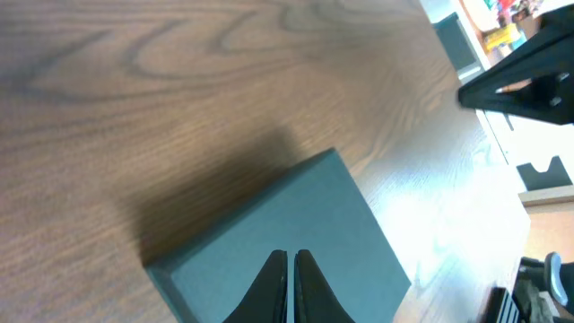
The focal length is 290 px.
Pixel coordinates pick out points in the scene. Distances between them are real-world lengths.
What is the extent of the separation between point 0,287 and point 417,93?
0.691 m

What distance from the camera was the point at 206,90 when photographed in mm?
339

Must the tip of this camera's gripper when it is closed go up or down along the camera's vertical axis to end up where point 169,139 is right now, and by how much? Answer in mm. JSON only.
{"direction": "up", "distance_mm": 57}

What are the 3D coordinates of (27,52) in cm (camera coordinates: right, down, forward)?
(-22.6, -9.5, 24.9)

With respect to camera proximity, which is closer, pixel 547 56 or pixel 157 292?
pixel 547 56

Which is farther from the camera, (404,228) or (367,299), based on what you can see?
(404,228)

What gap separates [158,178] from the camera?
283mm

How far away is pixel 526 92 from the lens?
24.3 centimetres

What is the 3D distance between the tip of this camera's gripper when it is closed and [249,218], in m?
0.145

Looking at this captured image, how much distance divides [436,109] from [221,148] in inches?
21.47

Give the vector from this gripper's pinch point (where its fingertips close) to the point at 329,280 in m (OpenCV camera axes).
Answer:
(0.037, 0.074, 0.169)

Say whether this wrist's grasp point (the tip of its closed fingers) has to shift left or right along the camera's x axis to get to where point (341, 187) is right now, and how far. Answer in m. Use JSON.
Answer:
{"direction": "right", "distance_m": 0.055}

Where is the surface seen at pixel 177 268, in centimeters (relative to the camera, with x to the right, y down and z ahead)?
(-7.7, 7.2, 19.7)

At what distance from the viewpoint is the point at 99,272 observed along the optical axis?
23.7cm

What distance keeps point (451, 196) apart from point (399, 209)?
0.190 metres

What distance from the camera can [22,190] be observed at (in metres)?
0.223

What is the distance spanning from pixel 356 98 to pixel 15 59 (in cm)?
43.4

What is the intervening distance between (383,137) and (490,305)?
411mm

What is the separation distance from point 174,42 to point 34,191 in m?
0.204

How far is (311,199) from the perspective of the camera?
0.278m

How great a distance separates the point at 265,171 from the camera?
35.6cm

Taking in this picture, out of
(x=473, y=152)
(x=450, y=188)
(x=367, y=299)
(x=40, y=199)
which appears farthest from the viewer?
(x=473, y=152)

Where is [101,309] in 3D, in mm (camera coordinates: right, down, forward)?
(-152, 119, 232)

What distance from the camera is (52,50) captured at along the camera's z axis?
26.0cm

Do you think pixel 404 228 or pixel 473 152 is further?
pixel 473 152

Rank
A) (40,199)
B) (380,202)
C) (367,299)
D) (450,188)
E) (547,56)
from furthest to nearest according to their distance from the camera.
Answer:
1. (450,188)
2. (380,202)
3. (367,299)
4. (40,199)
5. (547,56)

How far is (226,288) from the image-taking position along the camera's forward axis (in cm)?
21.1
